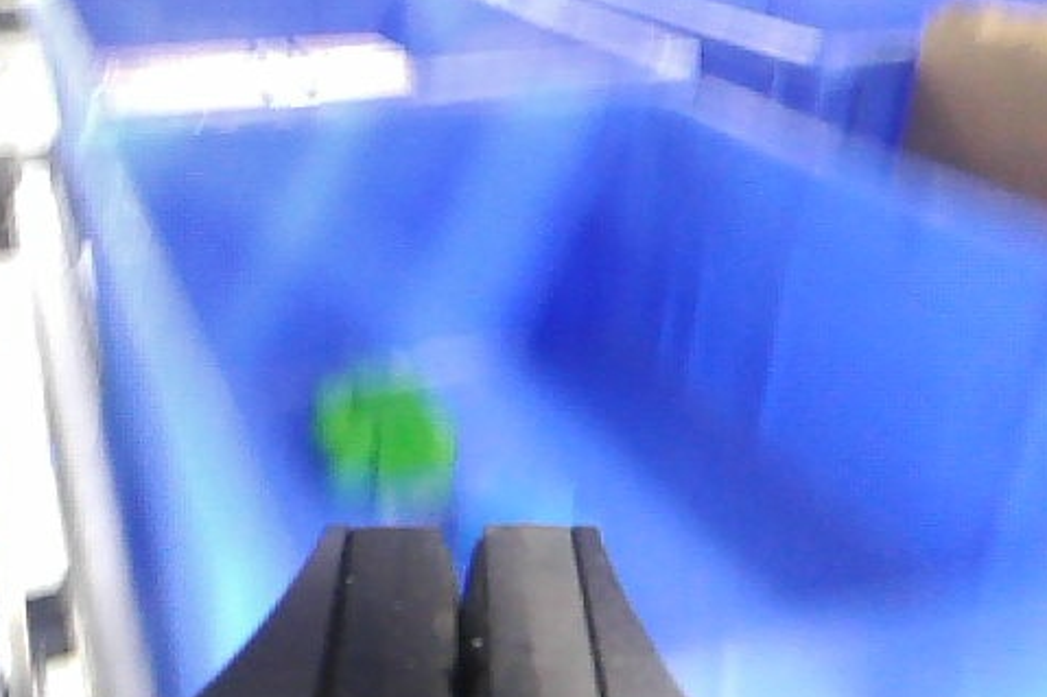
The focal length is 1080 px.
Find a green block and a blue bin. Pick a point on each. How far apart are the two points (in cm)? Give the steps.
Green block: at (383, 433), depth ≈ 51.1 cm
Blue bin: at (794, 361), depth ≈ 52.2 cm
Difference in the image plane ≈ 20.1 cm
Depth difference = 52.2 − 51.1 = 1.1 cm
Straight-line distance = √(difference in the image plane² + depth difference²) = √(20.1² + 1.1²) = 20.1 cm
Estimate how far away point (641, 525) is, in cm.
49.4
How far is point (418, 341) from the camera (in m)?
0.617
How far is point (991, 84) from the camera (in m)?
0.656
